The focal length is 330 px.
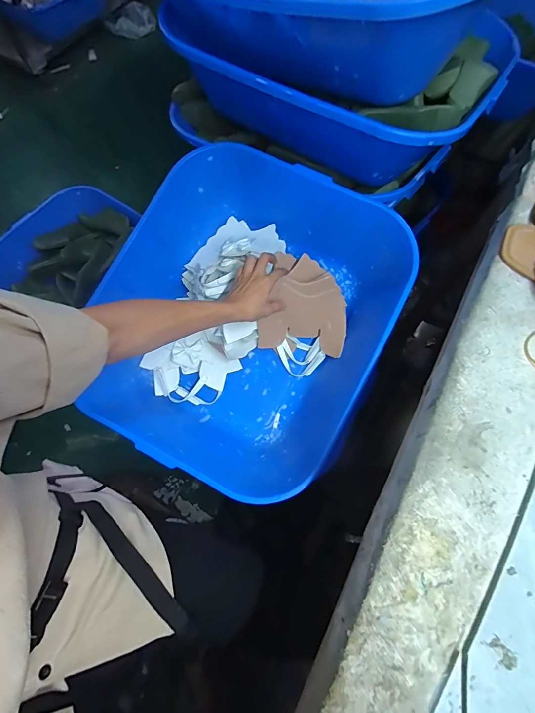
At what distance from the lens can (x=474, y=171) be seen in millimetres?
1273

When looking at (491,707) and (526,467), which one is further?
(526,467)

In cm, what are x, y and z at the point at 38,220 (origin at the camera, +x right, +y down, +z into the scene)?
(-75.8, -44.9, 110.6)

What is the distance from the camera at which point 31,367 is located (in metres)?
0.258

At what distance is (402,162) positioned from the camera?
601 mm

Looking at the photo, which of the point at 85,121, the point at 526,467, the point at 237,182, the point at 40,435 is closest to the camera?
the point at 526,467

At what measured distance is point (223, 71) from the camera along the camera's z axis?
1.860ft

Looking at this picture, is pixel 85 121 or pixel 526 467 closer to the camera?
pixel 526 467

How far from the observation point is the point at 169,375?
29.10 inches

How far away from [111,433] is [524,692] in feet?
3.352

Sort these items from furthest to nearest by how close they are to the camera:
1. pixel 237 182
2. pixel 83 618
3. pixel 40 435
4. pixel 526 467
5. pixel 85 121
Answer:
pixel 85 121
pixel 40 435
pixel 237 182
pixel 83 618
pixel 526 467

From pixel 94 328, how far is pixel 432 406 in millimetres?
366

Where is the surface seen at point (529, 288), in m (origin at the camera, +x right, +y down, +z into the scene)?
(0.323, -0.083, 0.407)

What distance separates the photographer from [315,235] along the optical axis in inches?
29.25

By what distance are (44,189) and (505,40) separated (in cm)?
153.0

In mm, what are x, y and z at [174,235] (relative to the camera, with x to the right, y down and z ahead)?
(-200, -261, 720)

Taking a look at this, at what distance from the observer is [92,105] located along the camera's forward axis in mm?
1444

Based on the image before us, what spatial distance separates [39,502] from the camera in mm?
403

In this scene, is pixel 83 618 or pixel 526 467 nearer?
pixel 526 467

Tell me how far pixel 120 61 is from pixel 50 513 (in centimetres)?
193.9

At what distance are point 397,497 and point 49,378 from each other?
1.155 ft

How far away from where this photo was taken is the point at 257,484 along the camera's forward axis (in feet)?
1.875

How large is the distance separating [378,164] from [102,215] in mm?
963
